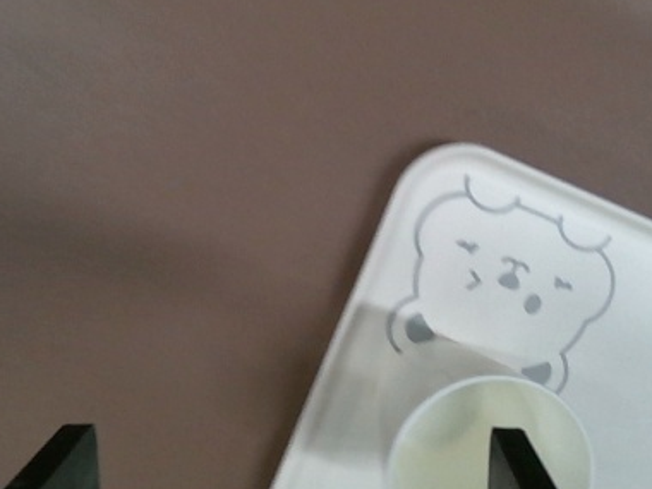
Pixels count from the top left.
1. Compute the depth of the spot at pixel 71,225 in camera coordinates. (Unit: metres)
It's 0.295 m away.
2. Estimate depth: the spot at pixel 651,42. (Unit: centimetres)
I'd say 30.7 cm.
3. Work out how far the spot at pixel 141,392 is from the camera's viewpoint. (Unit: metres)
Its depth is about 0.308 m.
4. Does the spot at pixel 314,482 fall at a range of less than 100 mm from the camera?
No.
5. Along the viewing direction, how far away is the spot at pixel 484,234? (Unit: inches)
It's 12.1 in away.
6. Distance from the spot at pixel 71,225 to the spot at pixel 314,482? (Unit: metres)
approx 0.162 m
